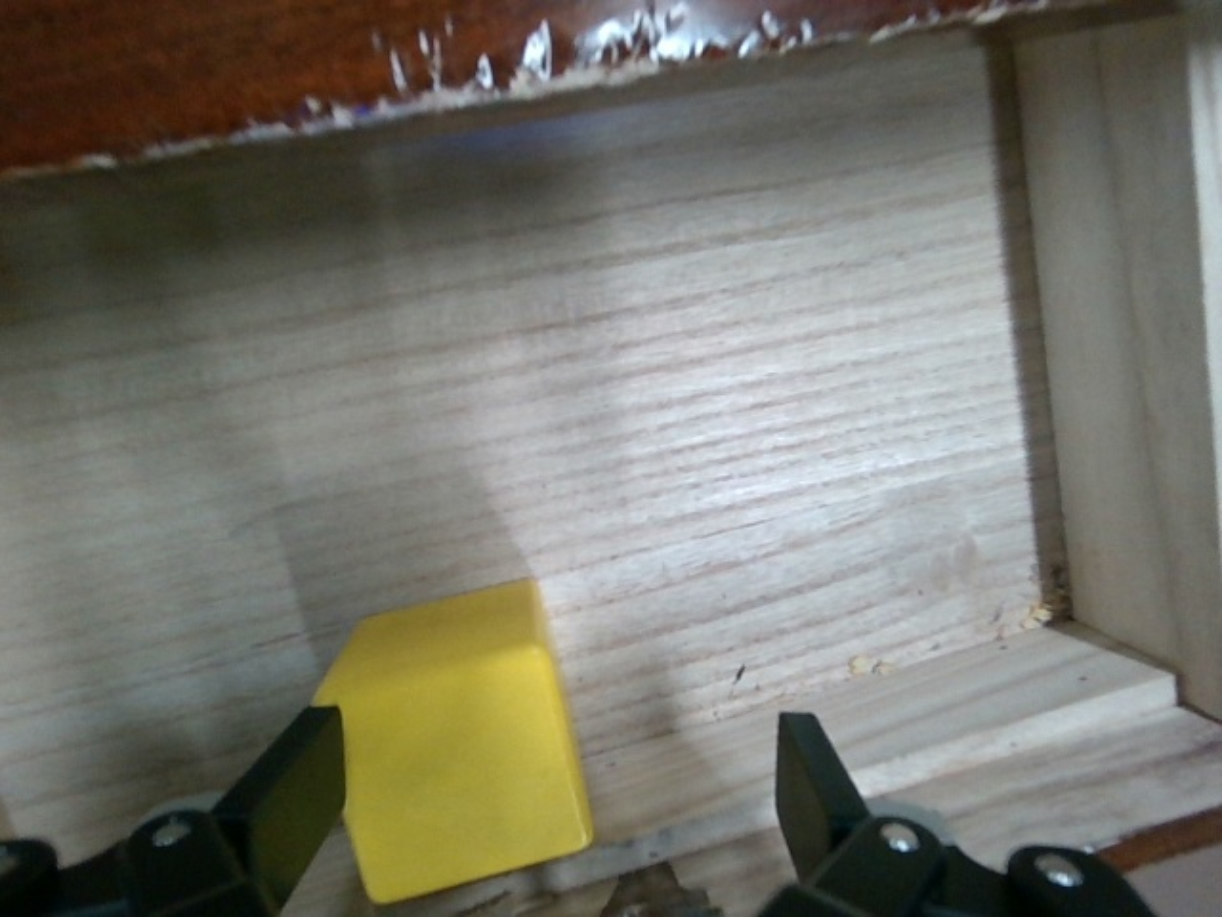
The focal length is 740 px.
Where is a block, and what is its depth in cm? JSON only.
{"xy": [447, 692], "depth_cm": 14.7}
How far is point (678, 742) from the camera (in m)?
0.204
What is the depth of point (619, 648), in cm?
20.3
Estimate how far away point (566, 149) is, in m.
0.181
